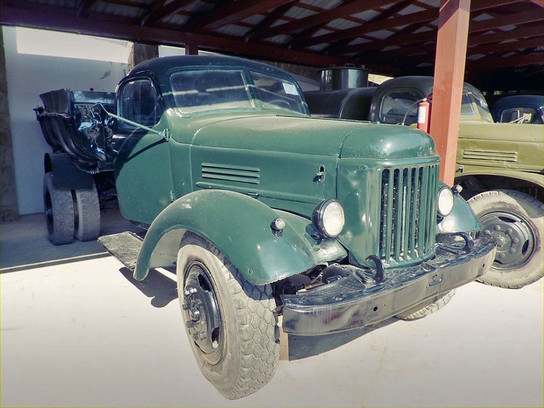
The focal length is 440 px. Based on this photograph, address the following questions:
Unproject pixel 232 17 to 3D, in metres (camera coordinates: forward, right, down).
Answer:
(7.05, -0.64, -2.98)

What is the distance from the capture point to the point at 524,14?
7.94 meters

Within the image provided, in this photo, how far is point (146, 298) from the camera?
3.80 m

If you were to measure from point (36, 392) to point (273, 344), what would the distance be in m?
1.38

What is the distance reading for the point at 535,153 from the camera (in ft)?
13.7

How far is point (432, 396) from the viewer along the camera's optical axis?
8.07 ft

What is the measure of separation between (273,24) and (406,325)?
279 inches

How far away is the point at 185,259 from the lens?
269 centimetres

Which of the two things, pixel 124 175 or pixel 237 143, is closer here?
pixel 237 143

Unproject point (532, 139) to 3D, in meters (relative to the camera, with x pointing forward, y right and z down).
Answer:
(4.20, 2.48, -0.61)

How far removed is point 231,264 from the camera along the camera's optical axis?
2.39 m

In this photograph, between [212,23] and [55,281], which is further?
[212,23]

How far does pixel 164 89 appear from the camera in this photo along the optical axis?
11.5 ft

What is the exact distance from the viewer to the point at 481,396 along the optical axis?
2469mm

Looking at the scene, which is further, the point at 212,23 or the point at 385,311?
the point at 212,23

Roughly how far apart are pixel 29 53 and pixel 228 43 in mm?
3399

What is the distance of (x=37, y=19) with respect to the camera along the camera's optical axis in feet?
20.2

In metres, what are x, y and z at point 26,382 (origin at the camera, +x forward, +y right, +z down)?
(2.59, -1.44, 1.05)

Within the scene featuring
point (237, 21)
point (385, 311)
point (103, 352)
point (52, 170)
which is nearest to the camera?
point (385, 311)

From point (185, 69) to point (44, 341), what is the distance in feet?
7.52

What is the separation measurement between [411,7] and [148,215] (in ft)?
23.7

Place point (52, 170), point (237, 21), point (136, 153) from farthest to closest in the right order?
point (237, 21)
point (52, 170)
point (136, 153)

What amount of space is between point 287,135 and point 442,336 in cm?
182
